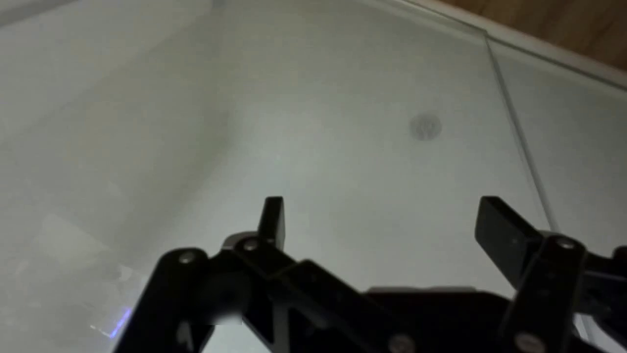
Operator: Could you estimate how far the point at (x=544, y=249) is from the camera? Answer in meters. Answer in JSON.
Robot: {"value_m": 0.116}
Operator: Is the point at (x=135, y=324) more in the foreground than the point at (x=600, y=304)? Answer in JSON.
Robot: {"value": true}
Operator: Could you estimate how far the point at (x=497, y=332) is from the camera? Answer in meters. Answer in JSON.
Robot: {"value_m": 0.083}
